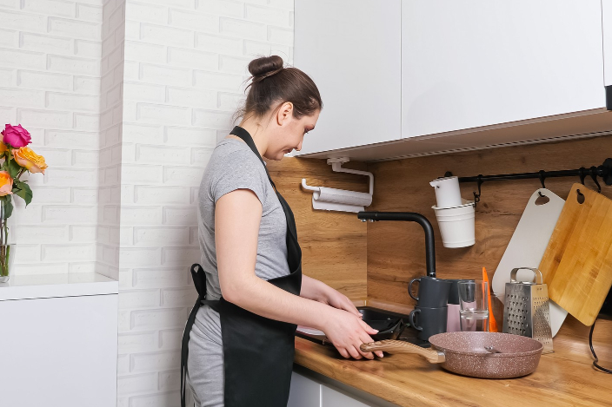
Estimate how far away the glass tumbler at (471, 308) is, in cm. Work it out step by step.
Endpoints: (472, 280), (473, 331)
Real size ≈ 13.6 cm
Size in the image = √((473 - 472)² + (331 - 280)²) = 51 px
Focal length ≈ 590 px
Depth = focal length · real size / size in the image = 590 · 13.6 / 51 = 157.3 cm
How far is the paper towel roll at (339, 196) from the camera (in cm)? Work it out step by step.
Endpoints: (313, 193), (372, 200)
Real size ≈ 22.3 cm
Size in the image = √((372 - 313)² + (200 - 193)²) = 59 px
Depth = focal length · real size / size in the image = 590 · 22.3 / 59 = 223.0 cm
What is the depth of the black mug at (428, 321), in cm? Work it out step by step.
Endpoints: (409, 323), (447, 323)
Real size ≈ 10.6 cm
Size in the image = 447 - 409 = 38 px
Depth = focal length · real size / size in the image = 590 · 10.6 / 38 = 164.6 cm
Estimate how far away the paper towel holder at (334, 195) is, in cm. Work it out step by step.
Endpoints: (301, 184), (374, 184)
Real size ≈ 27.9 cm
Size in the image = 374 - 301 = 73 px
Depth = focal length · real size / size in the image = 590 · 27.9 / 73 = 225.5 cm
